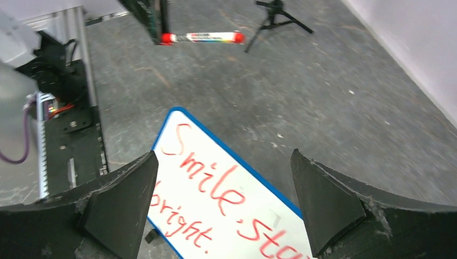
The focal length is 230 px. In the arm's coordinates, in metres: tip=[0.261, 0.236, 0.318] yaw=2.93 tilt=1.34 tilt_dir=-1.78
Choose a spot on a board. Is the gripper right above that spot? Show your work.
Board: pixel (221, 215)
Where the gripper would land: (227, 202)
Offset right in the image: about -0.009 m
Offset up in the image: about -0.015 m
Image right, in the arm's axes = (cos(yaw), sin(yaw)) = (cos(2.93), sin(2.93)) = (-0.978, 0.210)
Image up, in the arm's axes = (-sin(yaw), cos(yaw)) = (-0.210, -0.978)
Move = offset right * image right + offset up * image up = -0.009 * (-0.978, 0.210) + (-0.015) * (-0.210, -0.978) = (0.012, 0.013) m
Target = tip + move = (0.261, 0.236) + (0.012, 0.013) = (0.273, 0.249) m
Length of the move = sqrt(0.012^2 + 0.013^2) = 0.018 m
Lined up (within 0.02 m)? 0.018 < 0.02, so yes
